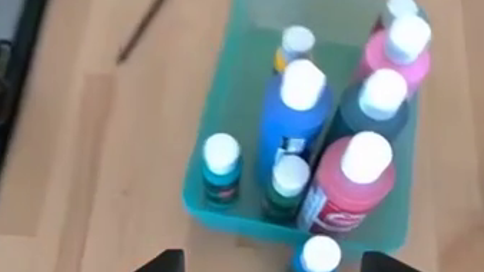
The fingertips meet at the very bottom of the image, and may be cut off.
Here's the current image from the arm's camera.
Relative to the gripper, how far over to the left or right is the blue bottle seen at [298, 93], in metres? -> right: 0.03 m
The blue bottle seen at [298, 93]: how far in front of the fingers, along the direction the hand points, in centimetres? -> 21 cm
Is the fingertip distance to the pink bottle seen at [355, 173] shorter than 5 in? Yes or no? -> no
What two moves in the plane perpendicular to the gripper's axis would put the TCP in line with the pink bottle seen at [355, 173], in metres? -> right: 0.07 m, then down: 0.04 m
